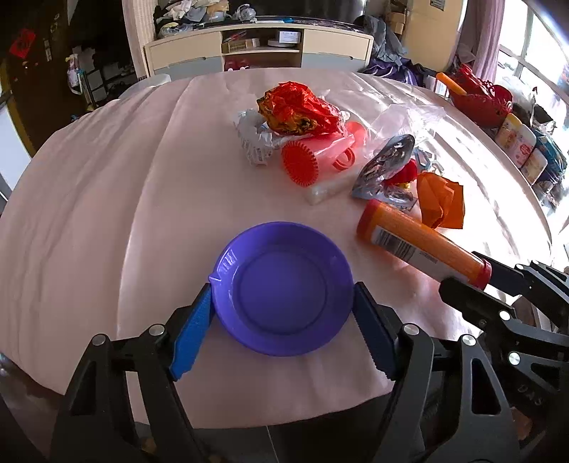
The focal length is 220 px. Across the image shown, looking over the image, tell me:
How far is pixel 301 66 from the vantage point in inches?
44.95

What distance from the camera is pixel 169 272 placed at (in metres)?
0.123

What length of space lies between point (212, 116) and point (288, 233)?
19.8cm

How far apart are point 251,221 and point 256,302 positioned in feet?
0.190

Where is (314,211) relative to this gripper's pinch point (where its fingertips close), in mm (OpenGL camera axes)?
(21, 48, -26)

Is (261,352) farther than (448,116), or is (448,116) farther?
(448,116)

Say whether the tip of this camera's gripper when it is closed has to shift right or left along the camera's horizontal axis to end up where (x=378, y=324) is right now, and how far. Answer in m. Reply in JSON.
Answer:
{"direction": "right", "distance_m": 0.039}

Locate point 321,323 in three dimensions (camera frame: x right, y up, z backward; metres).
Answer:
(0.019, -0.049, -0.106)

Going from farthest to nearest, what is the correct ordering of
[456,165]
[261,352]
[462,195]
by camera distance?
[456,165]
[462,195]
[261,352]

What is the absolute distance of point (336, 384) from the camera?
9.3 cm

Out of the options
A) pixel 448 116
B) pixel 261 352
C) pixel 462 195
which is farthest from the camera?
pixel 448 116

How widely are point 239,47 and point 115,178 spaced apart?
4.629 ft

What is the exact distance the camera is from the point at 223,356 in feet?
0.325

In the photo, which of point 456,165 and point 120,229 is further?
point 456,165

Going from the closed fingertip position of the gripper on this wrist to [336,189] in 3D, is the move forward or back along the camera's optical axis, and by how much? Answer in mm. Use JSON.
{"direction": "forward", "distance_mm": 36}

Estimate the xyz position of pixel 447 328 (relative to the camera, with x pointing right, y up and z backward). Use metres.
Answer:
(0.110, -0.067, -0.107)

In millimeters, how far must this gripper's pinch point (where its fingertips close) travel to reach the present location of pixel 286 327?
29

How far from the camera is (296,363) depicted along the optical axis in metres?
0.100

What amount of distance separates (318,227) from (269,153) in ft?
0.223

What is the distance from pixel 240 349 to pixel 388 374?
0.075 meters

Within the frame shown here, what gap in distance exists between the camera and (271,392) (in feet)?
0.296

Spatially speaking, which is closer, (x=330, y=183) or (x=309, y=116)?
(x=309, y=116)

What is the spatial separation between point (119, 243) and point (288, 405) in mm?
155

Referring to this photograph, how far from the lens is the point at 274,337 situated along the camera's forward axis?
0.333ft

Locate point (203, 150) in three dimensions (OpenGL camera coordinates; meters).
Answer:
(-0.079, 0.076, -0.192)

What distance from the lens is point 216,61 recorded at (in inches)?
40.38

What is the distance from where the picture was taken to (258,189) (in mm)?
165
